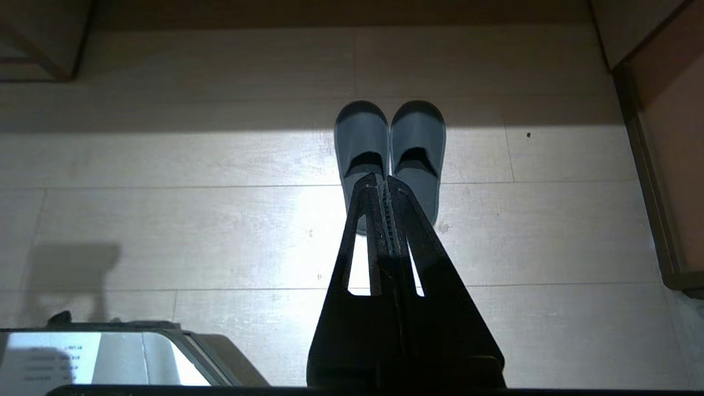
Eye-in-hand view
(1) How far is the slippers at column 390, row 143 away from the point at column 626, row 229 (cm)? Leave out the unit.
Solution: 47.4
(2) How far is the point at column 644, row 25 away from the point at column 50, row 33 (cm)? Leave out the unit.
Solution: 115.6
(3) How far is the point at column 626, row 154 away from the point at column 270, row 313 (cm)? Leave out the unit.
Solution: 75.6
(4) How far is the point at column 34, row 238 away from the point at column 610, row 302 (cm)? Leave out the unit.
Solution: 106.4
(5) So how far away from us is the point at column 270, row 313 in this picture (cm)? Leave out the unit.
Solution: 62.4
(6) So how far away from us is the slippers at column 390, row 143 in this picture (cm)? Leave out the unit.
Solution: 71.2
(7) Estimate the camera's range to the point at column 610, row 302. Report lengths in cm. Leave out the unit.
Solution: 62.3
